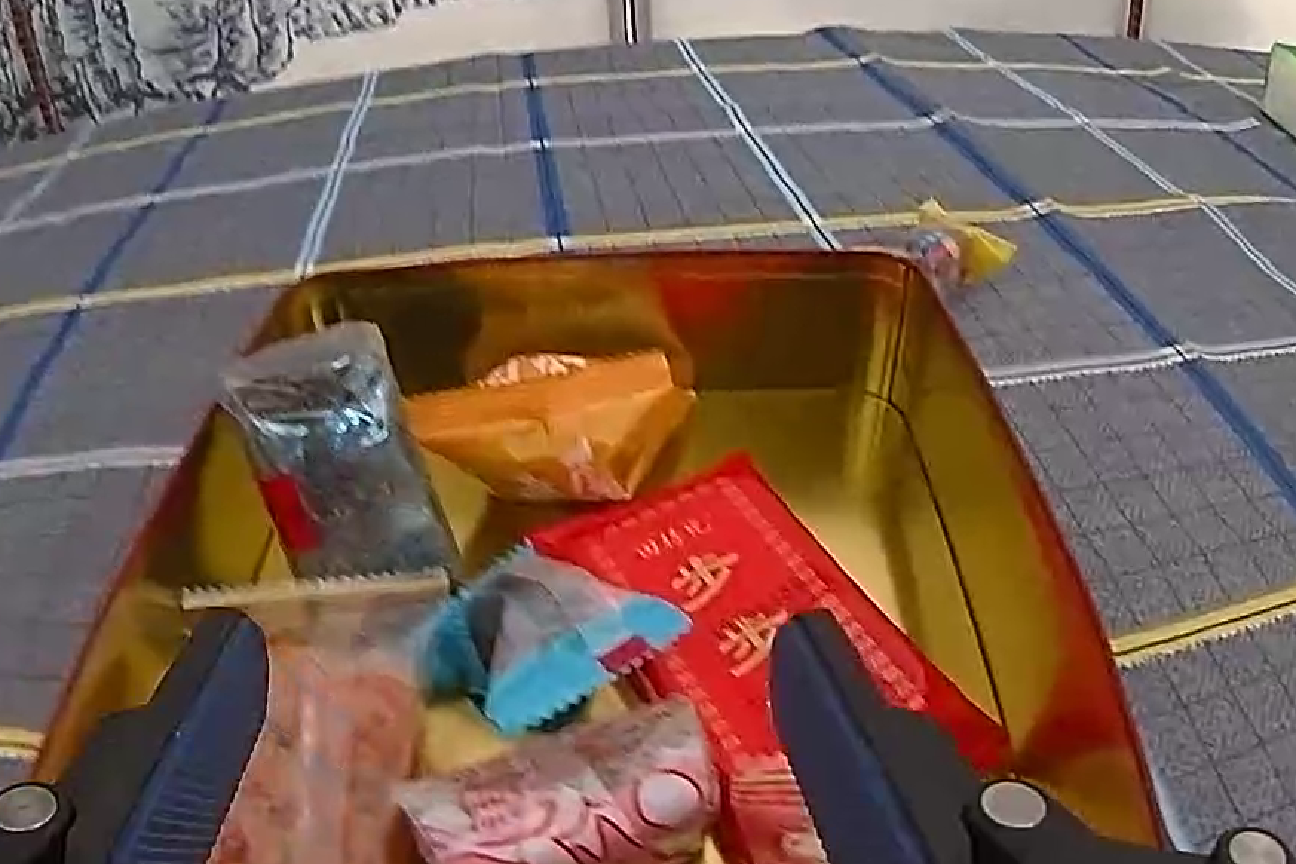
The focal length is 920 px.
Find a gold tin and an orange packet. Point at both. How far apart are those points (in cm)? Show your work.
Gold tin: pixel (1048, 552), depth ≈ 14.8 cm
Orange packet: pixel (558, 426), depth ≈ 22.2 cm
Gap across the image ≈ 9.1 cm
Depth gap = 22.2 - 14.8 = 7.4 cm
Total distance = sqrt(gap across the image^2 + depth gap^2) = sqrt(9.1^2 + 7.4^2) = 11.7 cm
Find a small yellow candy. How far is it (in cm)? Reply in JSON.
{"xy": [959, 251], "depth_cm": 29.3}
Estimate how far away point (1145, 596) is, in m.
0.187
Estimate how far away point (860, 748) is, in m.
0.081
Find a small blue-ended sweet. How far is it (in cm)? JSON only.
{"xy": [544, 642], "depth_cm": 17.0}
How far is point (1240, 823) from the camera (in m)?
0.133
